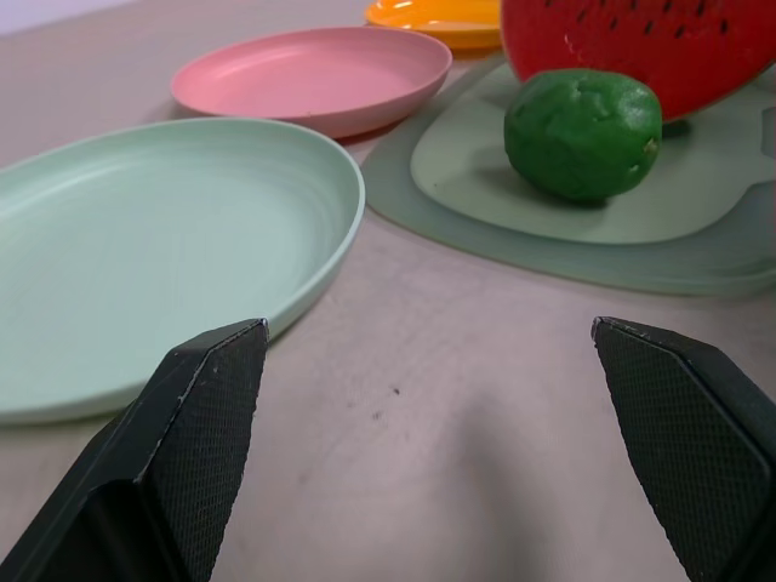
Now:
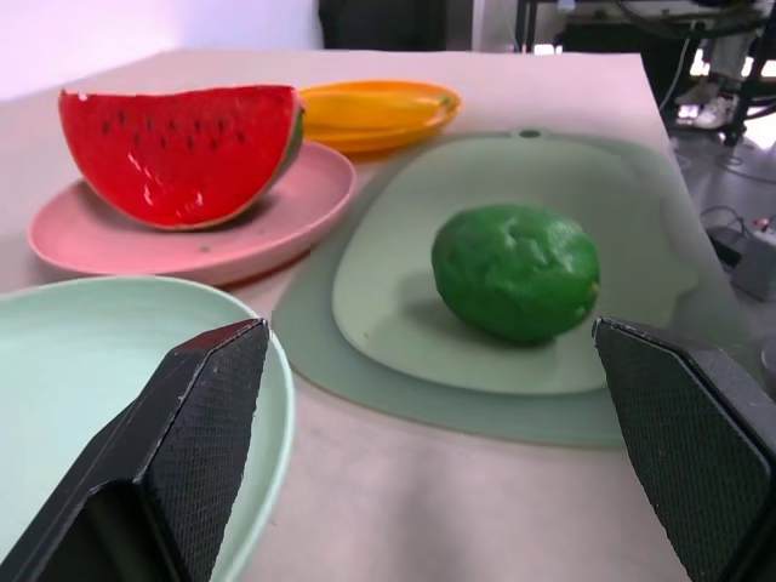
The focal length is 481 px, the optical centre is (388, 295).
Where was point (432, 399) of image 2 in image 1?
[483, 236]
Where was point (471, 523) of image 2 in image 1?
[495, 321]
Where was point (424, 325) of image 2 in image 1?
[490, 183]
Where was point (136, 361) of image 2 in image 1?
[244, 187]
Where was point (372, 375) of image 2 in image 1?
[435, 214]
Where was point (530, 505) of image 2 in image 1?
[551, 317]
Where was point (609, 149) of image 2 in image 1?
hidden
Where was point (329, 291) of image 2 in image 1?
[410, 152]
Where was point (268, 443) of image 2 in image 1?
[339, 242]
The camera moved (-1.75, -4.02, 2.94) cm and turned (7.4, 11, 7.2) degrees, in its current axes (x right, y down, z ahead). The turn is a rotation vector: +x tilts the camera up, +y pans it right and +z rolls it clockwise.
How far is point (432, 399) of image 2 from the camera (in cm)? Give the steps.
Match in image 1: (483, 236)
Lens distortion: small
Corrected for the turn = (483, 236) rotated by (-7.4, -11, -7.2) degrees = (385, 294)
Parallax in y = 294 - 399 = -105 px
Pixels from centre = 294 - 295 = -1 px
Depth = (focal length · move down - pixels from centre · move ahead) / parallax = (481 · (-4.02) - (-1) · 2.94) / (-105) = (-1933.62 - (-2.94)) / (-105) = -1930.68 / (-105) = 18.4 cm
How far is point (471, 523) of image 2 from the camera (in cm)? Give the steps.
Match in image 1: (495, 321)
Lens distortion: small
Corrected for the turn = (495, 321) rotated by (-7.4, -11, -7.2) degrees = (408, 375)
Parallax in y = 375 - 523 = -148 px
Pixels from centre = 375 - 295 = 80 px
Depth = (focal length · move down - pixels from centre · move ahead) / parallax = (481 · (-4.02) - 80 · 2.94) / (-148) = (-1933.62 - 235.2) / (-148) = -2168.82 / (-148) = 14.7 cm
